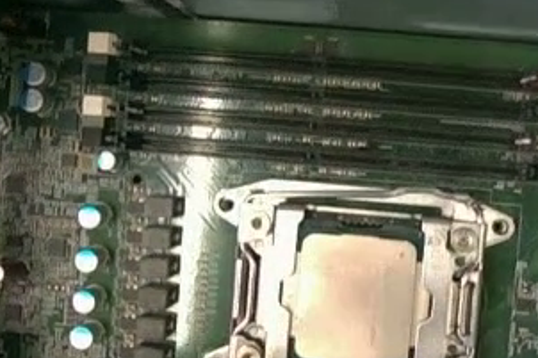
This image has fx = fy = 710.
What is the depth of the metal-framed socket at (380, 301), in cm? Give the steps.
Actual span ≈ 8.3 cm
Edge pixels: (234, 289), (477, 309)
Apparent span = sqrt((477 - 234)^2 + (309 - 289)^2) = 244 px
Depth = focal length * actual span / apparent span = 710 * 8.3 / 244 = 24.2 cm
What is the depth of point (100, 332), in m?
0.249
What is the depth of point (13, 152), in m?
0.249
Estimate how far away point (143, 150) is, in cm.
24.6
